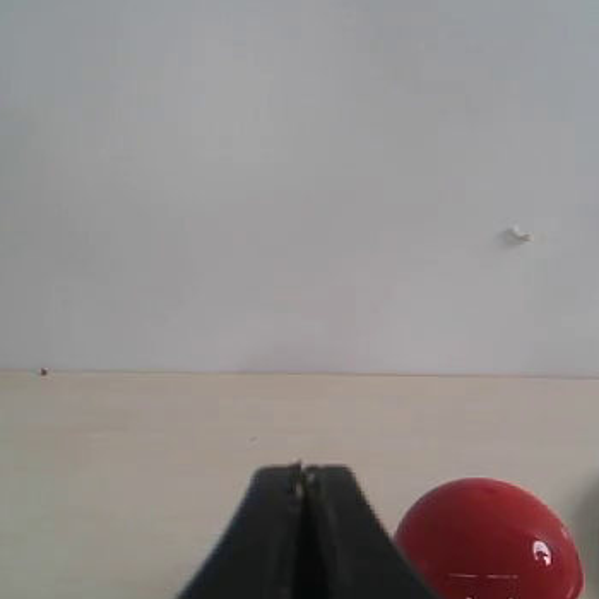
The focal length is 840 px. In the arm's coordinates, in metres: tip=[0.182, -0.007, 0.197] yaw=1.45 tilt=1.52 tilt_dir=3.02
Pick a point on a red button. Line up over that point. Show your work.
Red button: at (490, 546)
Going straight down, the gripper lands: below the picture
Offset right in the picture ≈ 0.091 m
Offset up in the picture ≈ 0.223 m
Picture right, in the arm's axes = (cos(yaw), sin(yaw)) = (cos(1.45), sin(1.45)) = (0.121, 0.993)
Picture up, in the arm's axes = (-sin(yaw), cos(yaw)) = (-0.993, 0.121)
Move = offset right × picture right + offset up × picture up = 0.091 × (0.121, 0.993) + 0.223 × (-0.993, 0.121) = (-0.210, 0.117) m
New position = tip + move = (0.182, -0.007) + (-0.210, 0.117) = (-0.028, 0.110) m
Length of the move = √((-0.210)² + 0.117²) = 0.240 m
Lined up before the move (within 0.02 m)? 0.240 ≥ 0.02, so no
